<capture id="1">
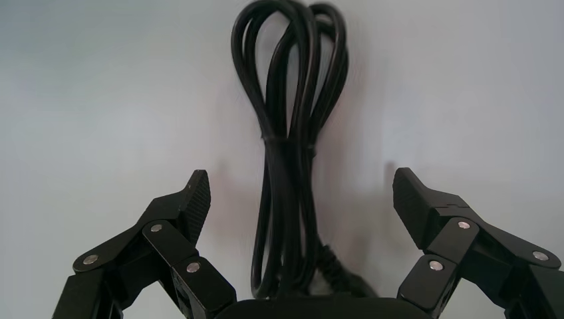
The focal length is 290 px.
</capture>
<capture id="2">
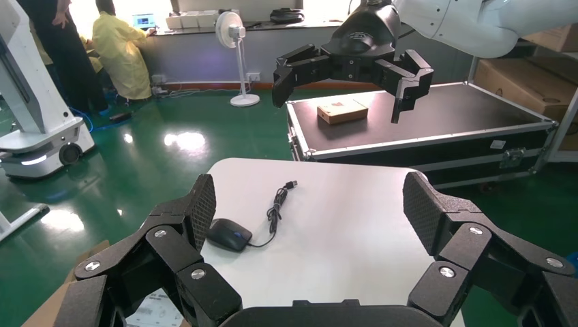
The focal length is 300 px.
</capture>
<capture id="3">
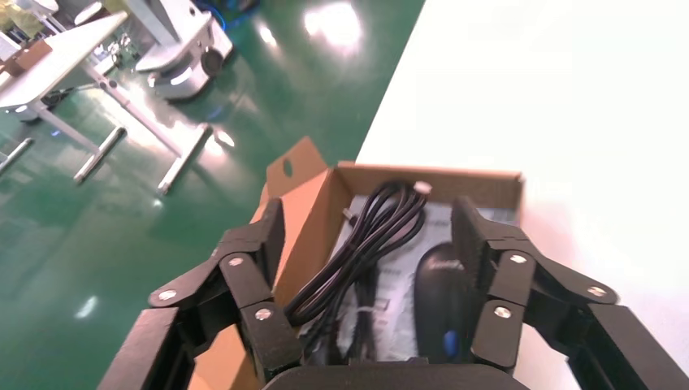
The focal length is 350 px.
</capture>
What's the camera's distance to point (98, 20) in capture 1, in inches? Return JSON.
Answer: {"result_in": 8.4}
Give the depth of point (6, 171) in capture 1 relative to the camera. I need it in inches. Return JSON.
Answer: {"result_in": 9.3}
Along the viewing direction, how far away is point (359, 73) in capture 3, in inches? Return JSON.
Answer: {"result_in": 80.3}
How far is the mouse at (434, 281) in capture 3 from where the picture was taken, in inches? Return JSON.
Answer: {"result_in": 10.9}
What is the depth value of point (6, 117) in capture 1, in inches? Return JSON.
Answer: {"result_in": 9.1}
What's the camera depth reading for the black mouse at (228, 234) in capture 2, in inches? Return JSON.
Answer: {"result_in": 23.4}
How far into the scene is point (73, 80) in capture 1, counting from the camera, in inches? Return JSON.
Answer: {"result_in": 8.9}
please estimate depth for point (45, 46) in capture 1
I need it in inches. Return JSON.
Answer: {"result_in": 8.8}
